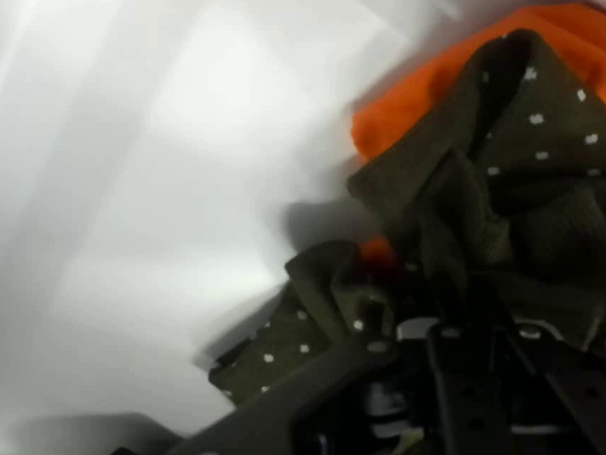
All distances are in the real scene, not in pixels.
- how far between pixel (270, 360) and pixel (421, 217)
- About 0.086 metres.
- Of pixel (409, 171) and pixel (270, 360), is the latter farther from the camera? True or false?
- True.
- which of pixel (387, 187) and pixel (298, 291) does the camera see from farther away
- Pixel (298, 291).
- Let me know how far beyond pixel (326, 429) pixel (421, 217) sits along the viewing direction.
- About 0.049 metres.
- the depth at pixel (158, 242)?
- About 0.189 metres.
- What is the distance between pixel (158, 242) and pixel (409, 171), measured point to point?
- About 0.091 metres.
